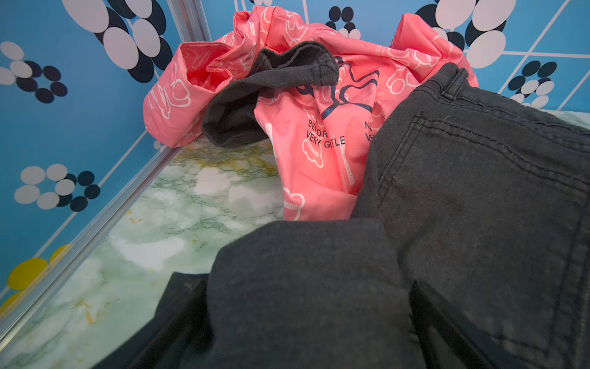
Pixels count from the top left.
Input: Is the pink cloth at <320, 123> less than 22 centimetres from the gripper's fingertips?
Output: Yes
